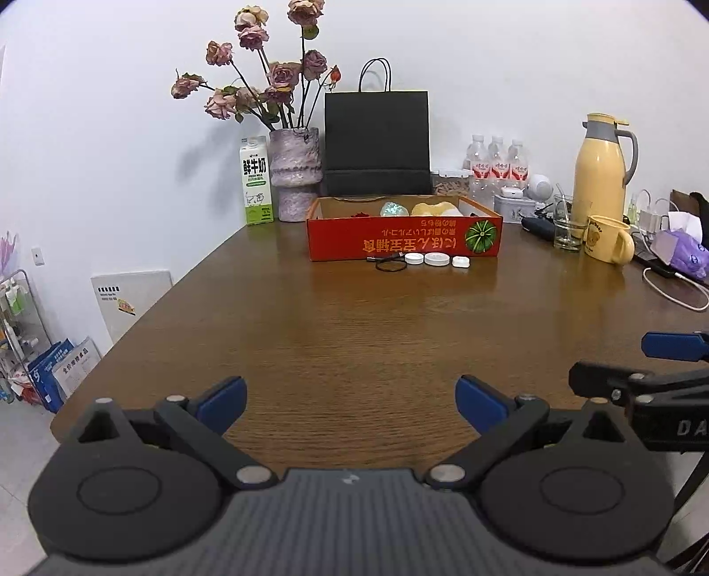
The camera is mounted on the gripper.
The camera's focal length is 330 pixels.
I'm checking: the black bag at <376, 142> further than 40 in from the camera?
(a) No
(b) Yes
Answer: a
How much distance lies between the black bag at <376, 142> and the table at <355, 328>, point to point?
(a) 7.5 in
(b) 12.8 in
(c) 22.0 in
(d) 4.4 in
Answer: c
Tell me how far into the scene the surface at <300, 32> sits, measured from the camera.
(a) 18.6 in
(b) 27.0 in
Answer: b
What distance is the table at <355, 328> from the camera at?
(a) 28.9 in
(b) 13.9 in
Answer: b
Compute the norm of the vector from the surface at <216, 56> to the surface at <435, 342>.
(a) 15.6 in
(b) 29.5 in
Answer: b
